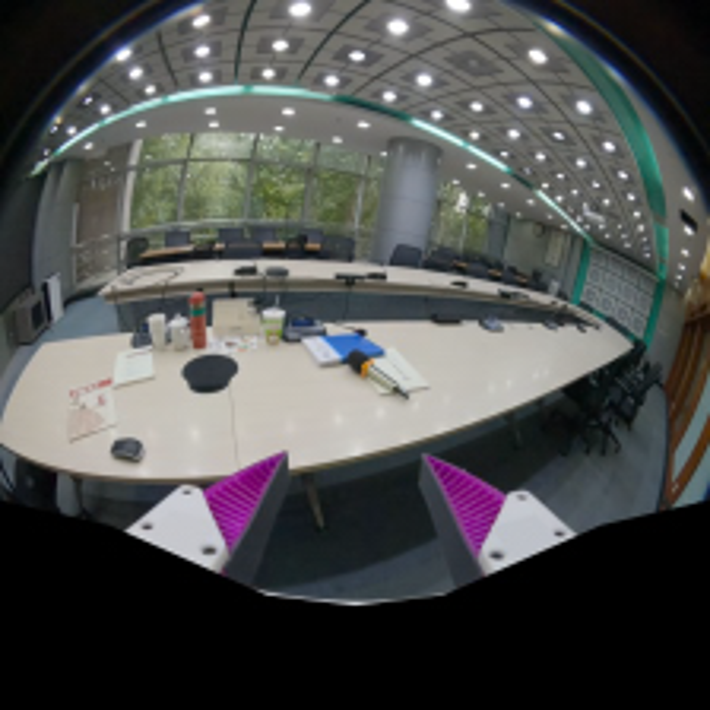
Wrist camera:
What is the distance between point (163, 413) and point (375, 578), measured point to point in cm? Answer: 116.0 cm
how far is point (353, 385) from point (128, 309) in real life
In cm, please. Answer: 232.1 cm
point (375, 578) vs point (128, 309), which is further away Answer: point (128, 309)
Point (353, 385) is how far from the camera in cm? Answer: 95.7 cm
Give me the depth of point (236, 331). In cm, please. Answer: 113.1 cm
Give me the range from the camera to point (553, 201). In cm, please. Answer: 475.8 cm
Using depth, how far is point (458, 169) from point (236, 331) in cm? Answer: 609.1 cm
